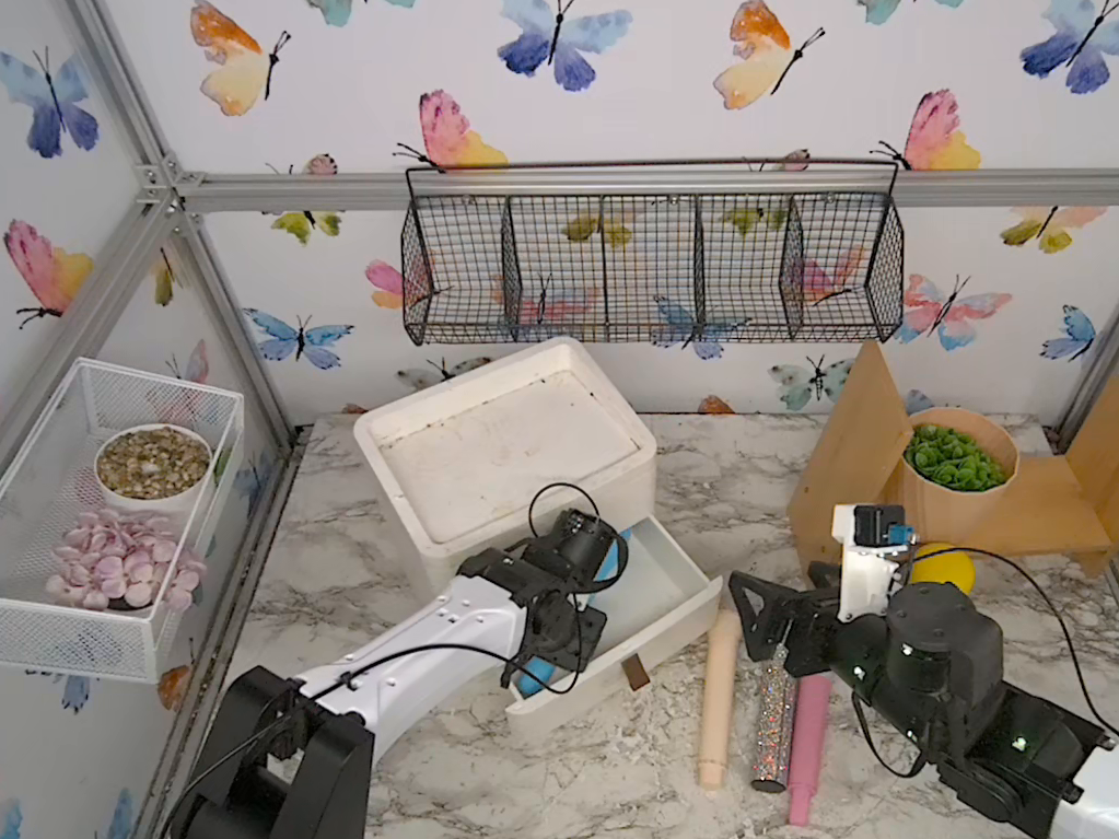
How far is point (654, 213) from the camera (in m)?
0.956
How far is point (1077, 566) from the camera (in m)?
1.073
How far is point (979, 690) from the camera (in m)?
0.541
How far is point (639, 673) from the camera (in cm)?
85.1
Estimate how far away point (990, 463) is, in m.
0.948
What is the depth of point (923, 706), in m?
0.578
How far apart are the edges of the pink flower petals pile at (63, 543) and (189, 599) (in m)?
0.098
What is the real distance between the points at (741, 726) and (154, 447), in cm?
65.9
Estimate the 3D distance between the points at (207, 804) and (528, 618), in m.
0.247
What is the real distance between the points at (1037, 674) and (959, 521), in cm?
21.6
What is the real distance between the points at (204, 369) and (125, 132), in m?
0.289
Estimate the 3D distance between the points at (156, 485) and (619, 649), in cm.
44.8
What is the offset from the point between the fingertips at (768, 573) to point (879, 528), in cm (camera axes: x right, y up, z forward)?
6.4, 4.2, -12.0
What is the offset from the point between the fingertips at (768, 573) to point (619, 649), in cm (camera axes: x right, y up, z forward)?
-13.4, -8.4, 10.4
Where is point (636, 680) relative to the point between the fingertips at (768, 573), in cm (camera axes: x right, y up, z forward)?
-11.8, -11.9, 11.6
